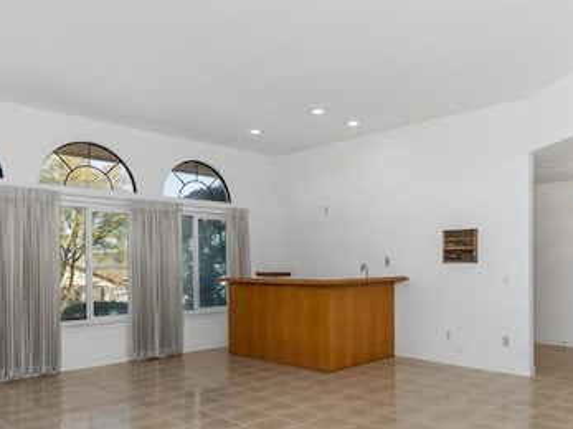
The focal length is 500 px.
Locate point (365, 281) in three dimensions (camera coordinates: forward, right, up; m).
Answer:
(6.17, 1.01, -0.85)

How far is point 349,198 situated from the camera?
7637mm

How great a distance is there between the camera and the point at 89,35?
170 inches

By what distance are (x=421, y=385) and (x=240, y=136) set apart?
4363 mm

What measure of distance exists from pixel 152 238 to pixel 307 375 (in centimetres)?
290

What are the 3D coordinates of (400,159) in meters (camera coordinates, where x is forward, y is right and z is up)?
(6.98, 1.61, 0.76)

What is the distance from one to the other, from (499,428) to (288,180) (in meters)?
5.76

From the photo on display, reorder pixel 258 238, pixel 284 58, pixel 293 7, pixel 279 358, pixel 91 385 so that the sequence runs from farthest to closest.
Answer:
1. pixel 258 238
2. pixel 279 358
3. pixel 91 385
4. pixel 284 58
5. pixel 293 7

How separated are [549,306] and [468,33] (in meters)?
5.26

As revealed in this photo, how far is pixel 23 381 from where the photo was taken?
576 centimetres

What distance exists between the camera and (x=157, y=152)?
7503 mm

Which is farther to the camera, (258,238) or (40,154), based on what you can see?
(258,238)

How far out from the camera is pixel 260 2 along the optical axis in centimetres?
368

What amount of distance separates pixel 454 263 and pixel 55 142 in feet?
17.0

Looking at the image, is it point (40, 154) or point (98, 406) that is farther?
point (40, 154)

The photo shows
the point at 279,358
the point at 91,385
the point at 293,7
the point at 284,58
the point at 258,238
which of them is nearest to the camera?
the point at 293,7

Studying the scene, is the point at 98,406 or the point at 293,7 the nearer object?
the point at 293,7

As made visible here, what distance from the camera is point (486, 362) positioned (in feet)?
18.8

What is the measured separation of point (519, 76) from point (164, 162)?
488 centimetres

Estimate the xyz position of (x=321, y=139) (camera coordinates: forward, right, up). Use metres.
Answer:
(7.70, 0.55, 1.12)

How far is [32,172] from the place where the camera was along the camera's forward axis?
634 centimetres

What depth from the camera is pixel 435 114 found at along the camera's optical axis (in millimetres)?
6342

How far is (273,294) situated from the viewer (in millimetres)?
6661
